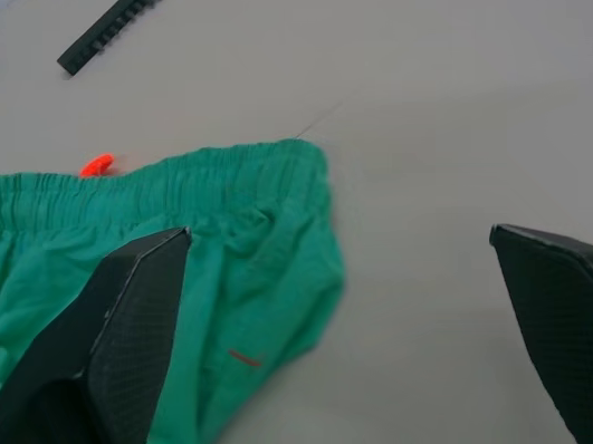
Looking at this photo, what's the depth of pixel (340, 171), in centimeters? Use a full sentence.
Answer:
The distance from the camera to pixel (340, 171) is 16.5 centimeters.
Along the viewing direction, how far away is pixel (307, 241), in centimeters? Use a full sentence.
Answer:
The depth of pixel (307, 241) is 15.1 centimeters.
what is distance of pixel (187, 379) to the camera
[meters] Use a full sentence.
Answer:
The z-distance from the camera to pixel (187, 379) is 0.130 meters.
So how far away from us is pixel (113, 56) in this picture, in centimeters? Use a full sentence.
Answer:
In this image, the depth of pixel (113, 56) is roughly 33.1 centimeters.
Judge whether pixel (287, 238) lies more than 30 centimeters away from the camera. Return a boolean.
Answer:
False
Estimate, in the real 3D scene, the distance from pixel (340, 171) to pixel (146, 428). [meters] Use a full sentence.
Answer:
The 3D distance between pixel (340, 171) and pixel (146, 428) comes to 0.115 meters.
